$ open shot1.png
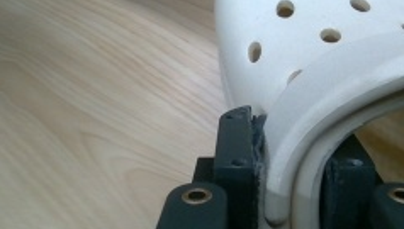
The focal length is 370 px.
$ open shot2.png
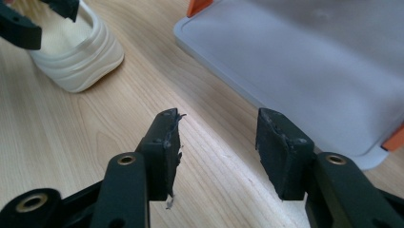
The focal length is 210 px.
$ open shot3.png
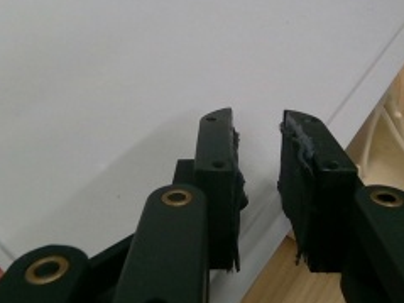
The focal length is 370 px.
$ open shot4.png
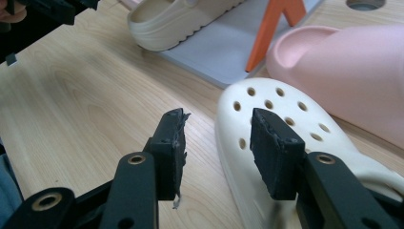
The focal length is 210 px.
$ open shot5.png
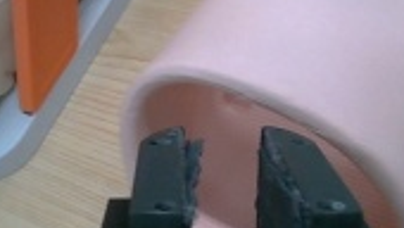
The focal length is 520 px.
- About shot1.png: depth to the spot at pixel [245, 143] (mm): 83
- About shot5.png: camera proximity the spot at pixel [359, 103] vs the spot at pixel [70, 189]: spot at pixel [359, 103]
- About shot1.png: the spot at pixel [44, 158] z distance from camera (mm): 243
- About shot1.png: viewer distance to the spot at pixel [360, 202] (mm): 73
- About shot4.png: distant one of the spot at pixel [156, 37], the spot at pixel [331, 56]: spot at pixel [156, 37]
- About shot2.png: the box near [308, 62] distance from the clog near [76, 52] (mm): 227
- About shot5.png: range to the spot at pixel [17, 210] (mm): 204
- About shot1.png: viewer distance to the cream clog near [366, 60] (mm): 75
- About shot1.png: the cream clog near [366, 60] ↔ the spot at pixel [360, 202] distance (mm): 30
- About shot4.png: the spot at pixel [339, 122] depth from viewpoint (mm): 213
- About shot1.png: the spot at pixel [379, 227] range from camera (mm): 65
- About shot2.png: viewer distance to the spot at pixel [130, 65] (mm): 249
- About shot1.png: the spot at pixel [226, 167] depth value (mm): 76
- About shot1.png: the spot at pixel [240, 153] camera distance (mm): 80
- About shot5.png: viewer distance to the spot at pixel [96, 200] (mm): 199
